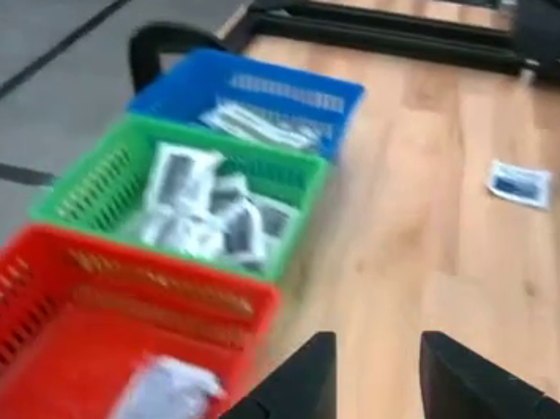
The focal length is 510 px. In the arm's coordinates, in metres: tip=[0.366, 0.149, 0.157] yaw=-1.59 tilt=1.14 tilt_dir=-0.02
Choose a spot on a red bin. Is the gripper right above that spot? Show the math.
Red bin: pixel (63, 336)
Going straight down, the gripper lands: below the picture
Offset right in the picture ≈ -0.169 m
Offset up in the picture ≈ 0.120 m
Picture right, in the arm's axes = (cos(yaw), sin(yaw)) = (cos(-1.59), sin(-1.59)) = (-0.019, -1.000)
Picture up, in the arm's axes = (-sin(yaw), cos(yaw)) = (1.000, -0.019)
Move = offset right * picture right + offset up * picture up = -0.169 * (-0.019, -1.000) + 0.120 * (1.000, -0.019) = (0.123, 0.167) m
Target = tip + move = (0.366, 0.149) + (0.123, 0.167) = (0.489, 0.316) m
Distance to move = sqrt(0.123^2 + 0.167^2) = 0.207 m
Lined up (within 0.02 m)? 0.207 >= 0.02, so no
